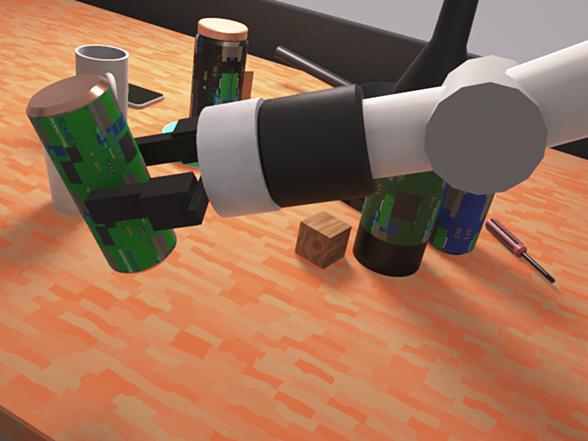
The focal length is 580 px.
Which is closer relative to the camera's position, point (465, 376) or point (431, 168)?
point (431, 168)

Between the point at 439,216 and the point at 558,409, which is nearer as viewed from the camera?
the point at 558,409

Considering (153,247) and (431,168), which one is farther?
(153,247)

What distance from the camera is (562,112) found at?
11.95 inches

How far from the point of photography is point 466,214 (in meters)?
0.64

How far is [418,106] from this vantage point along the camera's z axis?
0.33m

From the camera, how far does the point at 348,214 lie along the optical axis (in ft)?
2.34

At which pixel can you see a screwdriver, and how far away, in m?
(513, 245), 0.690 m

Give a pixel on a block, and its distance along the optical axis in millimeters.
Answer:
(323,239), 590 millimeters

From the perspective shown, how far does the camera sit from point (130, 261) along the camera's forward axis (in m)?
0.41

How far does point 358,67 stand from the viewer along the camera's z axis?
1.22 meters

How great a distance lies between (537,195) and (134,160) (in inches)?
26.20

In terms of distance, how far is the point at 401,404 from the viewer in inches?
18.10

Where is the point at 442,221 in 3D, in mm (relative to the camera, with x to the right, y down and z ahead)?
(167, 1, 653)

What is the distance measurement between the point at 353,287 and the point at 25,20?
1.00 metres

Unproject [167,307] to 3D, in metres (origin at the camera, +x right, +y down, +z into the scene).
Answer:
(-0.112, 0.077, 0.513)

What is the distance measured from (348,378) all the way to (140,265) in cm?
19.3

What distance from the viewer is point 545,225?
0.78m

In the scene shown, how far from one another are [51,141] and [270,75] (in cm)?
84.5

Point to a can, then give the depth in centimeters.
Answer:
[97, 162], 36.0 centimeters

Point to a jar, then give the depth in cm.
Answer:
(217, 64), 81.3 cm
